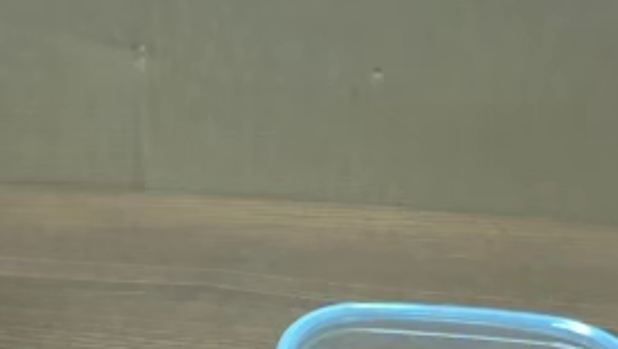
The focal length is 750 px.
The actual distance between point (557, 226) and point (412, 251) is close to 13.8 cm.
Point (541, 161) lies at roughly 61.2 cm from the camera.
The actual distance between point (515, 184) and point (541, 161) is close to 2.7 cm.
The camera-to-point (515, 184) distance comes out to 62.1 cm.
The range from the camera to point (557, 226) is 61.4 cm.
